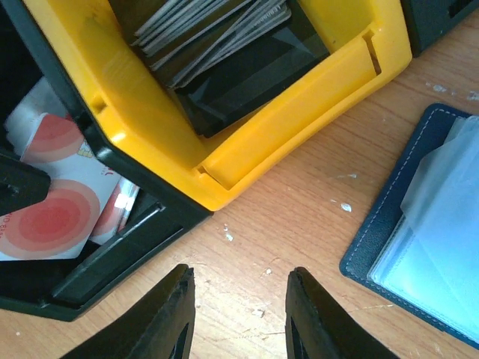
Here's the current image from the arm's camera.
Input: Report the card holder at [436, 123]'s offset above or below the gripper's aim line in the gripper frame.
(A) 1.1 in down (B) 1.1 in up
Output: B
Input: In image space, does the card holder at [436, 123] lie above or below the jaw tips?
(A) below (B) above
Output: B
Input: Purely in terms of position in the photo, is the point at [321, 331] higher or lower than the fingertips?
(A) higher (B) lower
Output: B
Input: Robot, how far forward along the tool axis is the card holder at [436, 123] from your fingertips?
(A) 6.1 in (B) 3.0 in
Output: B
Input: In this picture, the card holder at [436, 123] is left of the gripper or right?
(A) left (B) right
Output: B
